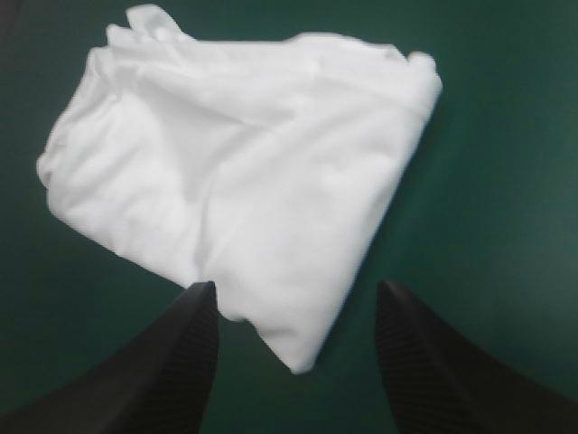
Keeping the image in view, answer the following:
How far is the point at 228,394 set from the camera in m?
0.251

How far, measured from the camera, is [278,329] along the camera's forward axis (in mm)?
229

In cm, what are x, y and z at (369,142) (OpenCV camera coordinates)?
(4.2, -2.7, 23.0)

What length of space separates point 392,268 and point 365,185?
1.71 inches

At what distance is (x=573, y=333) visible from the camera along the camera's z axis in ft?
0.566

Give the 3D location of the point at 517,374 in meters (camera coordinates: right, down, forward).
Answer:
(0.038, 0.030, 0.076)

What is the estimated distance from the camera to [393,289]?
11.0 centimetres

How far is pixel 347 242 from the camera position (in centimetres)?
22.2

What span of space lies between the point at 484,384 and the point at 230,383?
20.5cm

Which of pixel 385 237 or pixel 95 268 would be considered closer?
pixel 385 237

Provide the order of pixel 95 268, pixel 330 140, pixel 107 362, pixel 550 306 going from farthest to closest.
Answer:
pixel 95 268, pixel 330 140, pixel 550 306, pixel 107 362

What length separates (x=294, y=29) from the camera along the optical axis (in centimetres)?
30.4

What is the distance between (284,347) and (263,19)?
8.93 inches

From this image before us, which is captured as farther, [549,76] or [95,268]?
[95,268]

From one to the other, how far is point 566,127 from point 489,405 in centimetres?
16.9

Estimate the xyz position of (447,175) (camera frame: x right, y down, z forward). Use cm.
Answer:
(7.7, -1.0, 21.7)

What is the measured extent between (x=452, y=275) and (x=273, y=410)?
0.116 metres

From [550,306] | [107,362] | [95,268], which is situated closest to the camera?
[107,362]

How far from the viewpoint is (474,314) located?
193 mm

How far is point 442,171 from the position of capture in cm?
21.9

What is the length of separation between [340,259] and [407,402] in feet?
0.416

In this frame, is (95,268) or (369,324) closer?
(369,324)

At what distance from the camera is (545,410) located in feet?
0.210
